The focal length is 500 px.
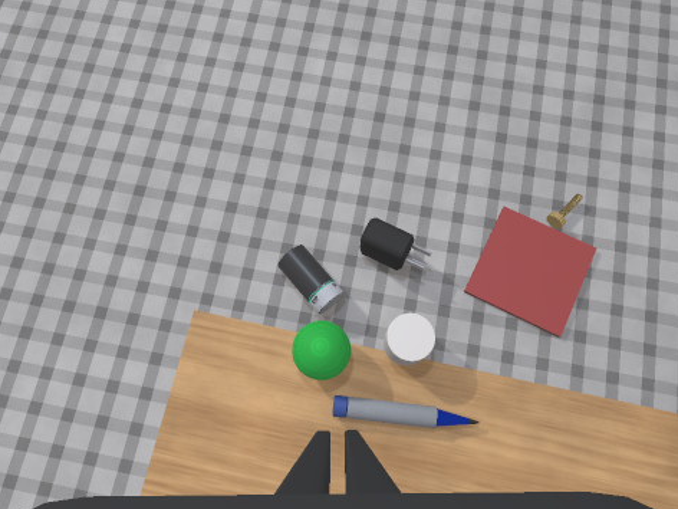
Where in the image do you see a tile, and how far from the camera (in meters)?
(530, 271), 0.397 meters

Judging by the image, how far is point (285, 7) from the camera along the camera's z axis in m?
0.481

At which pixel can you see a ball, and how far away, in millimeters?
(321, 350), 340 millimeters

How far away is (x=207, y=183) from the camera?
1.404 feet

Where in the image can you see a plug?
[389,245]

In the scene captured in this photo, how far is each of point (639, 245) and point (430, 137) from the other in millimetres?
192

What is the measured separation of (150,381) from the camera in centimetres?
37.9

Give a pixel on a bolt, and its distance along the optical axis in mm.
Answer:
(559, 217), 400 mm

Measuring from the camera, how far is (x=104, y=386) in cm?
37.8

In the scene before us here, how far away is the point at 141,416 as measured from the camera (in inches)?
14.61

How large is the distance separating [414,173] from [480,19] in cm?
16.8

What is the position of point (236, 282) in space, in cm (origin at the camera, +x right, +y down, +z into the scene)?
(-8.2, 2.3, 40.2)

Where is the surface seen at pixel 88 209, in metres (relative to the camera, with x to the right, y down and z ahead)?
(-0.209, -0.037, 0.422)

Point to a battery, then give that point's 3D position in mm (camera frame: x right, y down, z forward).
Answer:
[310, 279], at (-21, 19, 375)

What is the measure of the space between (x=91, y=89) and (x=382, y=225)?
0.293 metres

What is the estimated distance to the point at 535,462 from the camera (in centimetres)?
35.6

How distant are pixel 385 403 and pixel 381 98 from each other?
26.1cm

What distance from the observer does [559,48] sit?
1.523ft

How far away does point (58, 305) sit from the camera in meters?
0.398

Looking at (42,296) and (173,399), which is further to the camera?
(42,296)

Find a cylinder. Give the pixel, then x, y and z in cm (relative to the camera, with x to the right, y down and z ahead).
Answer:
(408, 338), at (4.9, 5.9, 35.1)
